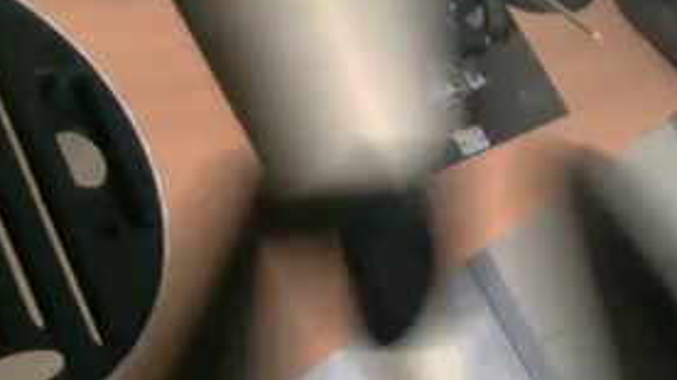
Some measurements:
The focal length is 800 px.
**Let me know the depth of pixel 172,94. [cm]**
58.6 cm

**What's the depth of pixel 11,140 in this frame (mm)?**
215 mm

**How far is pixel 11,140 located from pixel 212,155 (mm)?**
358 mm

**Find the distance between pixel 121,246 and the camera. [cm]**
22.6 cm

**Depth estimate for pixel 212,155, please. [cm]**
57.2 cm

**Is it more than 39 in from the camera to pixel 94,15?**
No

